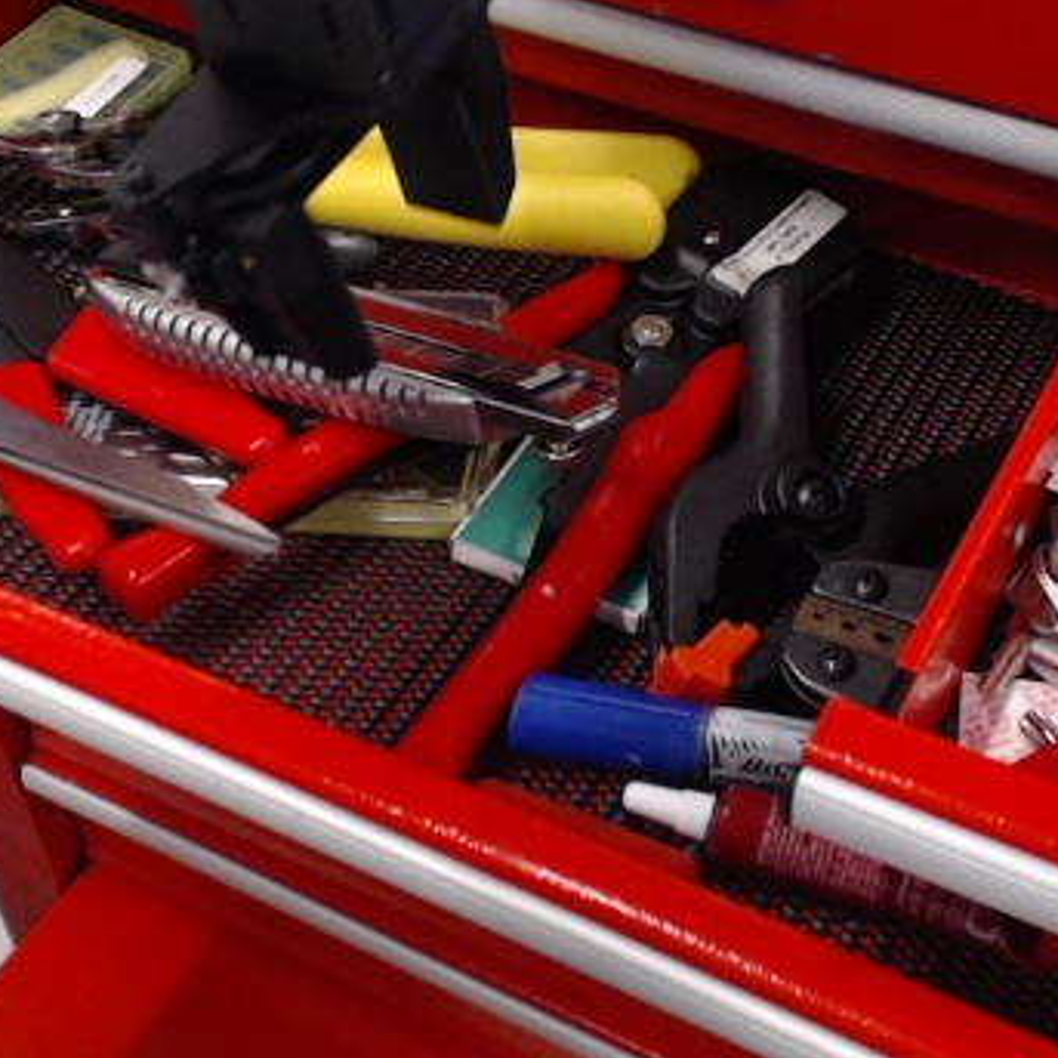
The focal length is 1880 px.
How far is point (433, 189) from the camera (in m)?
0.415
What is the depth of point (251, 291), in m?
0.355
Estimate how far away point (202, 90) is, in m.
0.345
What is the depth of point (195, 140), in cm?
33.5
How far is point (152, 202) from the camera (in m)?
0.328
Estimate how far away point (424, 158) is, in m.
0.408
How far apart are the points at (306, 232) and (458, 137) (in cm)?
5.8
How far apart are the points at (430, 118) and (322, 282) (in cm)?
5.7
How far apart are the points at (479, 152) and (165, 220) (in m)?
0.083
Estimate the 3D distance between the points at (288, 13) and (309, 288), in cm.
5.3
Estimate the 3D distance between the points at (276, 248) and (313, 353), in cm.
2.9
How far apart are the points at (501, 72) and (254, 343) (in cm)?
7.6
